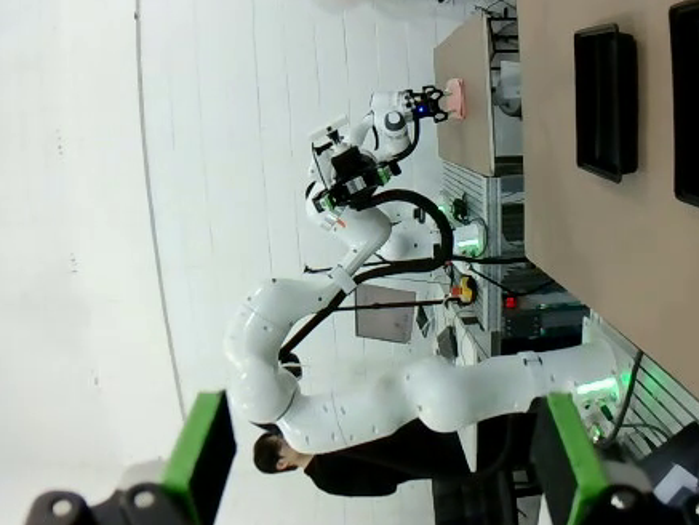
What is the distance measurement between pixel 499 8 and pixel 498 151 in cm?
185.0

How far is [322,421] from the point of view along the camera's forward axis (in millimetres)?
975

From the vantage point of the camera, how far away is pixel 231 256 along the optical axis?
140.90 inches

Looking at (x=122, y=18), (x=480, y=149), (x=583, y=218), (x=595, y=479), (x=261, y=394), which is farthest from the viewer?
(x=122, y=18)

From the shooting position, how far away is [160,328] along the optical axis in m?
3.601

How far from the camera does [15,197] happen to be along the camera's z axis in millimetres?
3310

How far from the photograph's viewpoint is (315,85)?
3.420m

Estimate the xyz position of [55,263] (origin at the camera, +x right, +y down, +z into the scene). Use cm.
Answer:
(-193.8, 1.8, 342.7)

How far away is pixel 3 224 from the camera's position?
3.335 meters

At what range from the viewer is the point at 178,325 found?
362.5cm

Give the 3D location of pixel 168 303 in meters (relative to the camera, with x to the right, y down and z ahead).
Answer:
(-1.175, 0.269, 3.591)

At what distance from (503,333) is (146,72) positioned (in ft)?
8.594

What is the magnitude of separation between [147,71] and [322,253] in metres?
1.606

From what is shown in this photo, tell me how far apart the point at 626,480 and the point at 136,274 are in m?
3.703

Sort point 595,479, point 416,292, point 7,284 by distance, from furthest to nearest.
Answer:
point 7,284 → point 416,292 → point 595,479

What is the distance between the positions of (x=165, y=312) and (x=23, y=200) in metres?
1.219

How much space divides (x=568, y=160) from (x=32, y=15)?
141.45 inches

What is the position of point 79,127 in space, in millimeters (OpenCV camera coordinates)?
(-1719, -838, 3276)

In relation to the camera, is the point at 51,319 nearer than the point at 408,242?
No

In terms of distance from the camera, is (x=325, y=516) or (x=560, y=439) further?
(x=325, y=516)

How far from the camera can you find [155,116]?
3344 mm

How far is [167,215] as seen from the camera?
3.479 metres

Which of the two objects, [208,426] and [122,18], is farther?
[122,18]
